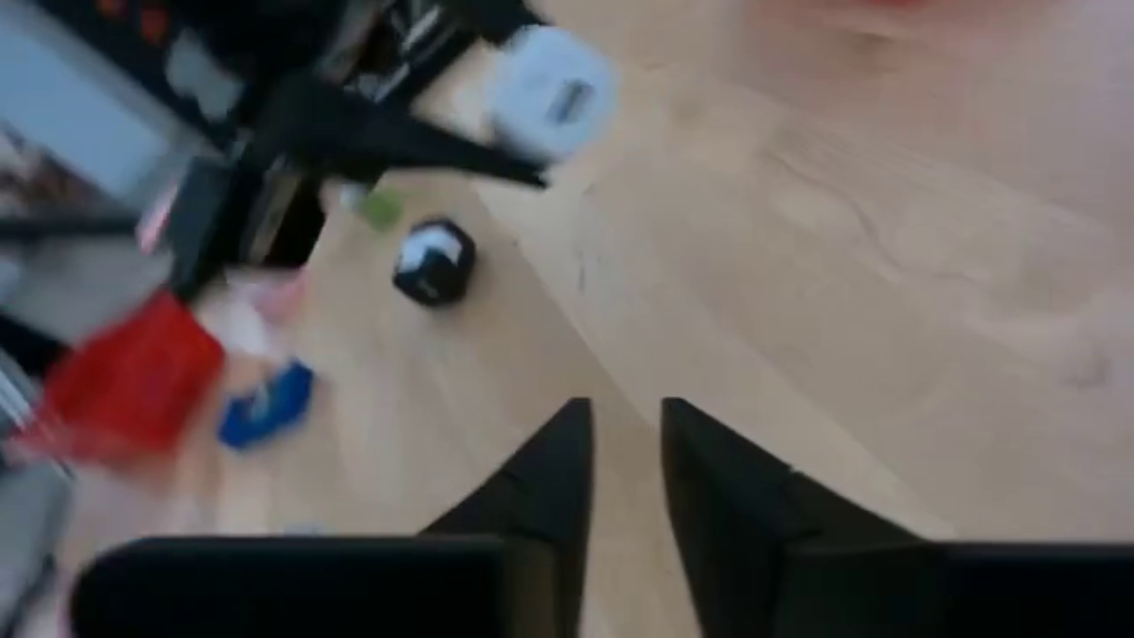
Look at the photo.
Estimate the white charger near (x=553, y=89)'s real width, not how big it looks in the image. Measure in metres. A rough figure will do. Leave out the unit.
0.03
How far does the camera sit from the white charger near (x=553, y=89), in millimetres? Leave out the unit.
148
